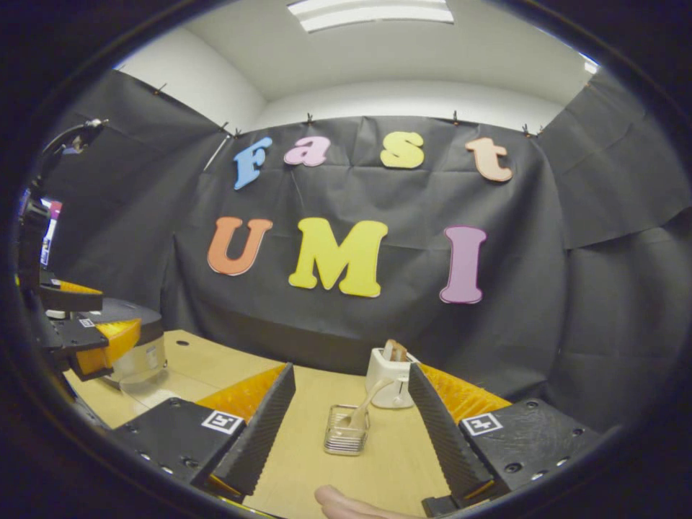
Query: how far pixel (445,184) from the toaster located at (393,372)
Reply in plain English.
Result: roughly 76.6 centimetres
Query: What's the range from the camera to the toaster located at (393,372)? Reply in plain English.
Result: About 51.3 centimetres.
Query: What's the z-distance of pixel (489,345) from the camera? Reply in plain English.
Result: 64.9 centimetres, roughly.
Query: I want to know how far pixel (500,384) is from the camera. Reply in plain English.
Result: Its depth is about 58.5 centimetres.
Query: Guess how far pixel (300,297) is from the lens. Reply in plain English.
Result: Somewhere near 84.6 centimetres.
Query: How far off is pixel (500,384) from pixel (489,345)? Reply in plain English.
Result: Approximately 18.1 centimetres.
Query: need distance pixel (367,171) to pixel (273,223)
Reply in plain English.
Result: approx 46.3 centimetres
